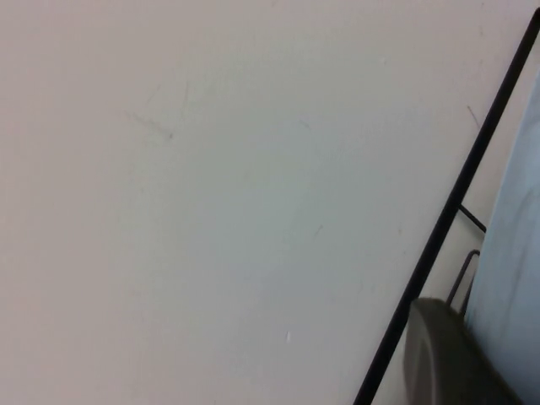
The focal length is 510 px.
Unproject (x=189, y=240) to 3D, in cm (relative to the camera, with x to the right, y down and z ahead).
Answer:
(-4.3, 1.7, 27.8)

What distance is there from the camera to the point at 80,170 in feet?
0.826

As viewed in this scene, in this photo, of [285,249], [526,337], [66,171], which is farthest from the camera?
[285,249]

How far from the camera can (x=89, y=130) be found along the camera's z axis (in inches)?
10.00

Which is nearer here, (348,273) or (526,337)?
(526,337)

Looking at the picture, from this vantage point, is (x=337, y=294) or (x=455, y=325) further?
(x=337, y=294)

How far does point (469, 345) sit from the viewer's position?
0.290ft

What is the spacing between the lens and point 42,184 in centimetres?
24.4

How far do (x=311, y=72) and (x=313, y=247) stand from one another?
110mm

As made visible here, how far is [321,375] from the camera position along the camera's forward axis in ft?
1.066

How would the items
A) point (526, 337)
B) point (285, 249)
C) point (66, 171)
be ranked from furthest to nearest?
point (285, 249), point (66, 171), point (526, 337)

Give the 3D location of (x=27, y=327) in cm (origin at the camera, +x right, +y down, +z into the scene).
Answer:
(-11.2, 5.6, 24.0)

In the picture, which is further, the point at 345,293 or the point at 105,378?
the point at 345,293

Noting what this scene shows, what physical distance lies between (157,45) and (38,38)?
5.7 cm

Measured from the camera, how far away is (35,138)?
0.243 m

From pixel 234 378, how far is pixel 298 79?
18.0cm

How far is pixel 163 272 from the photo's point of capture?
0.889 ft

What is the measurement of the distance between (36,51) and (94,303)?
0.125m

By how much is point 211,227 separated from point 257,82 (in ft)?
0.292

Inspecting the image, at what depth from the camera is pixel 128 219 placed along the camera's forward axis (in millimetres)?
262

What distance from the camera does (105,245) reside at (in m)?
0.257

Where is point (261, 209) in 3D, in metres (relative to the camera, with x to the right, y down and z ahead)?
(-0.004, 0.000, 0.304)

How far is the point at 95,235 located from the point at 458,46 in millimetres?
284
